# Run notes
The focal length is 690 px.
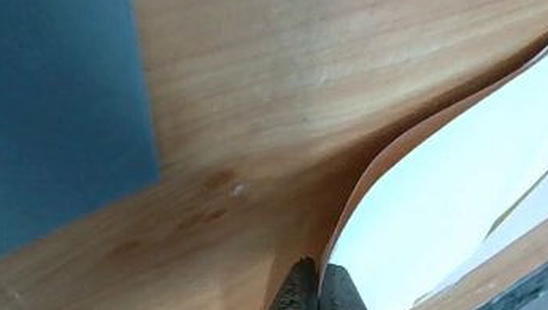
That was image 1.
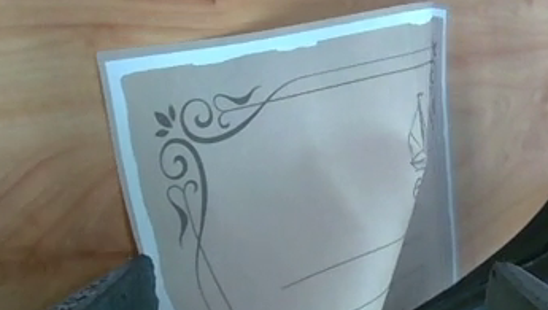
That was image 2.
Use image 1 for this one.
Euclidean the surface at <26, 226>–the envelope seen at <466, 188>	0.13 m
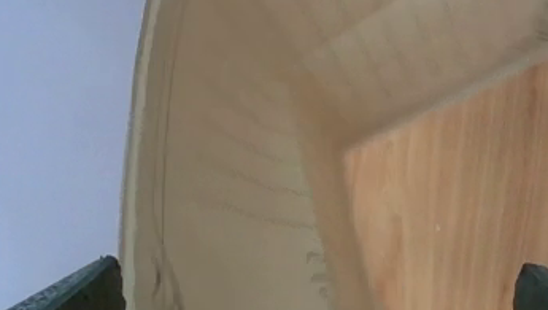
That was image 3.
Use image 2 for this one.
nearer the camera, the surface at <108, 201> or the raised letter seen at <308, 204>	The surface at <108, 201>
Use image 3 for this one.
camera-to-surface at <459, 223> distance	0.46 m
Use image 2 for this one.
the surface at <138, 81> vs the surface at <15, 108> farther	The surface at <138, 81>
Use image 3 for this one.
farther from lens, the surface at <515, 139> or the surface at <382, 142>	The surface at <382, 142>
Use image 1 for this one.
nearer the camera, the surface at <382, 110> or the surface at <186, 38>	The surface at <186, 38>
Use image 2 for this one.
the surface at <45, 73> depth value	0.14 m
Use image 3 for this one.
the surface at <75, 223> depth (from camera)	0.56 m
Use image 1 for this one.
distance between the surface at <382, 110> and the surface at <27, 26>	0.07 m
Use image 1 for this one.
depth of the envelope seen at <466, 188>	0.19 m
